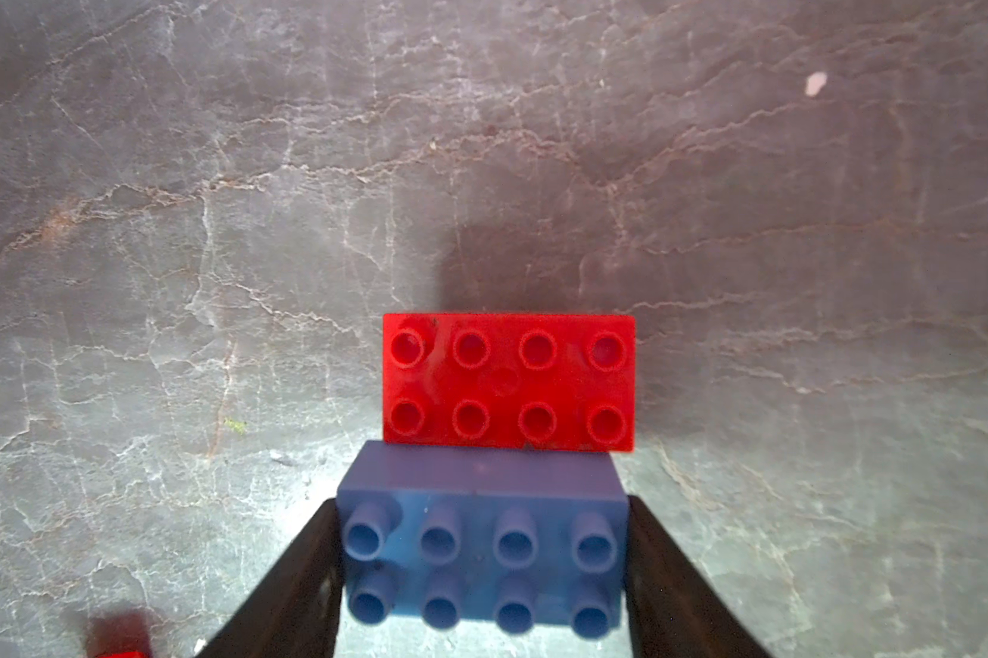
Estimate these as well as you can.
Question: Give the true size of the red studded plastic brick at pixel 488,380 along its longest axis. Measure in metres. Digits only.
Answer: 0.063

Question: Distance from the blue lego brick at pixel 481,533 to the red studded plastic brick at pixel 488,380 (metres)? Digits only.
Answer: 0.031

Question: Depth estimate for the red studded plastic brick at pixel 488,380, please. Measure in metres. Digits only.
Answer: 0.100

